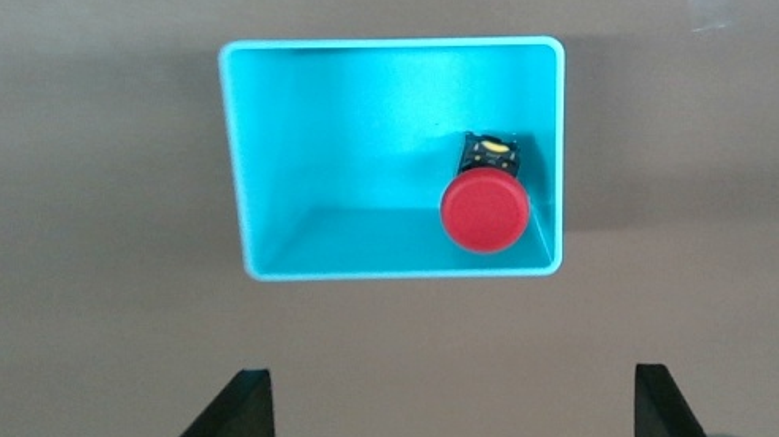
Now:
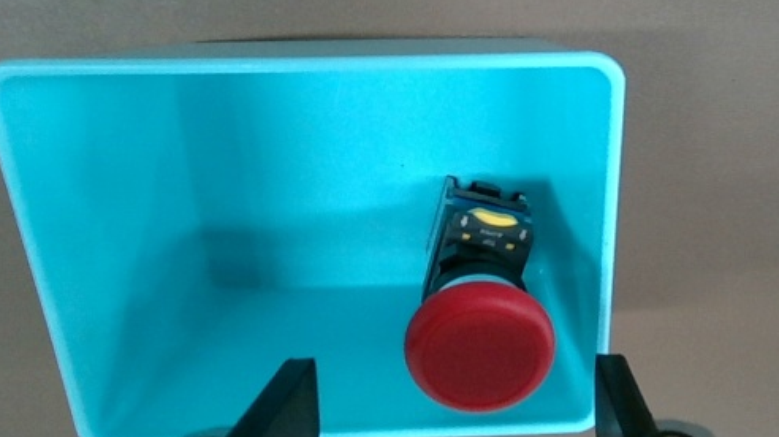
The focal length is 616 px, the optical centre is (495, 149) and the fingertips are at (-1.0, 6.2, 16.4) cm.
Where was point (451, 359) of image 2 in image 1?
[465, 214]
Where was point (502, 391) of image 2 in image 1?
[496, 238]
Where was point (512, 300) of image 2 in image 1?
[501, 179]
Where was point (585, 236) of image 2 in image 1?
[547, 155]
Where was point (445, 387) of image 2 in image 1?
[461, 232]
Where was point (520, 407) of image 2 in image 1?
[507, 254]
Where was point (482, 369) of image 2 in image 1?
[483, 221]
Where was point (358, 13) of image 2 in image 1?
[411, 25]
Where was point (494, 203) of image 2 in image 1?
[496, 141]
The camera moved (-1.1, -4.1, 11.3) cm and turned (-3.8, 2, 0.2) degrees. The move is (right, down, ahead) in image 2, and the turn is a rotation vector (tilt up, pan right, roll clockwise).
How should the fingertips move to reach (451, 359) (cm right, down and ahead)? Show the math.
Same point in image 1: (465, 214)
Lens distortion: small
With the camera's turn undone = (465, 214) rotated by (3.8, -2, -0.2) degrees = (444, 173)
Disparity in y = 173 - 359 = -186 px
Pixels from centre = 173 - 149 = 24 px
Depth = (focal length * move down - pixels from centre * move ahead) / disparity = (616 * (-4.1) - 24 * 11.3) / (-186) = (-2525.6 - 271.2) / (-186) = -2796.8 / (-186) = 15.0 cm
Right of the camera = (x - centre x) * depth / focal length = (451 - 495) * 15.0 / 616 = -1.1 cm
Down from the camera = (y - centre y) * depth / focal length = (359 - 149) * 15.0 / 616 = 5.1 cm
From the fingertips = (right, down, depth) - fingertips = (-1.1, 5.1, 15.0) - (-1.0, 6.2, 16.4) = (-0.1, -1.1, -1.4) cm
Between the fingers? maybe
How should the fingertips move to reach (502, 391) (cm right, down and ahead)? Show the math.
Same point in image 1: (496, 238)
Lens distortion: small
With the camera's turn undone = (496, 238) rotated by (3.8, -2, -0.2) degrees = (475, 197)
Disparity in y = 197 - 391 = -194 px
Pixels from centre = 197 - 149 = 48 px
Depth = (focal length * move down - pixels from centre * move ahead) / disparity = (616 * (-4.1) - 48 * 11.3) / (-194) = (-2525.6 - 542.4) / (-194) = -3068 / (-194) = 15.8 cm
Right of the camera = (x - centre x) * depth / focal length = (502 - 495) * 15.8 / 616 = 0.2 cm
Down from the camera = (y - centre y) * depth / focal length = (391 - 149) * 15.8 / 616 = 6.2 cm
From the fingertips = (right, down, depth) - fingertips = (0.2, 6.2, 15.8) - (-1.0, 6.2, 16.4) = (1.2, 0.0, -0.6) cm
Between the fingers? yes
